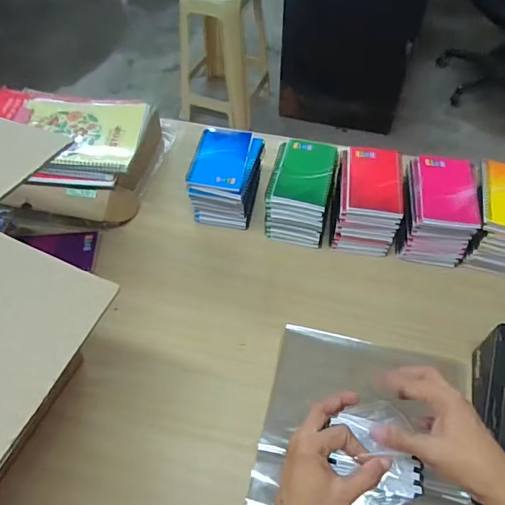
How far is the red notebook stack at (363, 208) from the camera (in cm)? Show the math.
Endpoints: (376, 148), (362, 253)
Actual size ≈ 17.0 cm
Apparent size = √((376 − 362)² + (253 − 148)²) = 106 px
Focal length ≈ 440 px
Depth = focal length × actual size ÷ apparent size = 440 × 17.0 ÷ 106 = 70.6 cm
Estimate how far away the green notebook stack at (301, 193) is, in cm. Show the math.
Endpoints: (308, 141), (288, 243)
Actual size ≈ 16.8 cm
Apparent size = √((308 − 288)² + (243 − 141)²) = 104 px
Depth = focal length × actual size ÷ apparent size = 440 × 16.8 ÷ 104 = 71.1 cm
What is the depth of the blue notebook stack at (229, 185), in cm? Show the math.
Endpoints: (230, 129), (215, 226)
Actual size ≈ 16.4 cm
Apparent size = √((230 − 215)² + (226 − 129)²) = 98 px
Depth = focal length × actual size ÷ apparent size = 440 × 16.4 ÷ 98 = 73.6 cm
